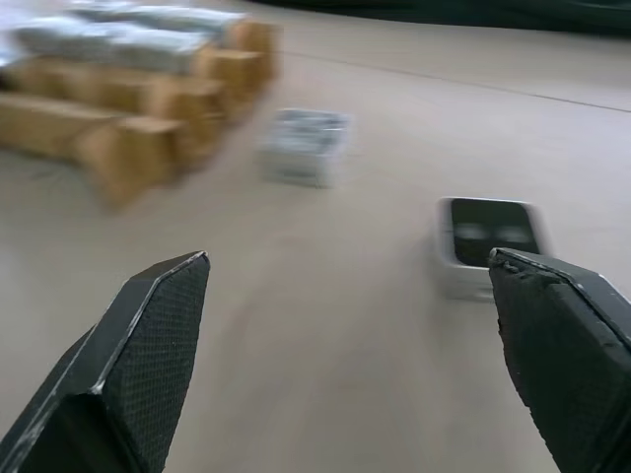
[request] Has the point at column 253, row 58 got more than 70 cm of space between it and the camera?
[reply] No
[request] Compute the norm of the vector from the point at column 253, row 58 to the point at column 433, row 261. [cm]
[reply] 19.2 cm
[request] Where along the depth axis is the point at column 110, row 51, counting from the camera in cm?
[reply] 25.6 cm
